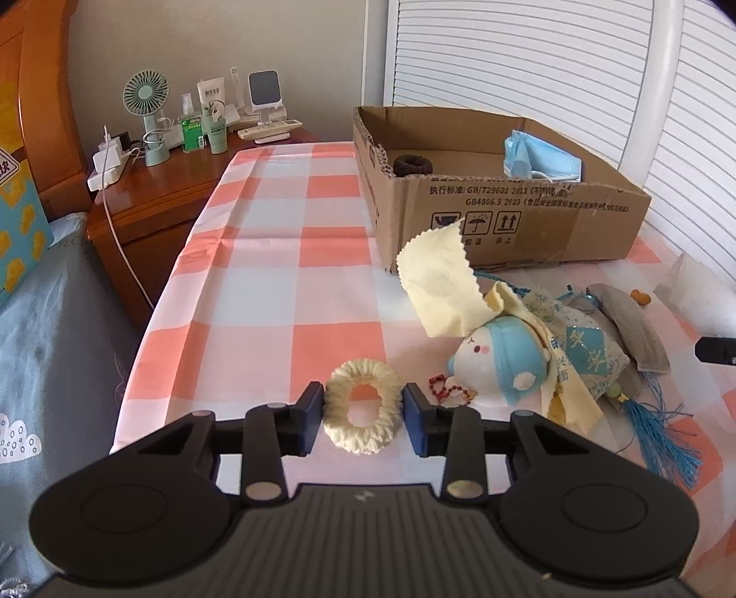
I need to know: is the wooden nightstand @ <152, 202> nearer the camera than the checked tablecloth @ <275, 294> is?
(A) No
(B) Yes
A

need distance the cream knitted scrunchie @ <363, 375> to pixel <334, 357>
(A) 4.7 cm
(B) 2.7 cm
A

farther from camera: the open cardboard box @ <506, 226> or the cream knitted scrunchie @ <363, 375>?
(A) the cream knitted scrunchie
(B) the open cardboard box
B

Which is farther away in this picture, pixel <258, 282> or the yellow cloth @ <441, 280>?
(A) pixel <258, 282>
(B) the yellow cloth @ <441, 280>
A

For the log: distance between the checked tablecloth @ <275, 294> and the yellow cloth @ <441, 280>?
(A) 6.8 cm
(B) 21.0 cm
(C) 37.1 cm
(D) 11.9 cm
D

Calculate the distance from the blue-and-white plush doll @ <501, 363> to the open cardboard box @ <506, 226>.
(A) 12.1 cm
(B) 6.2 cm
A

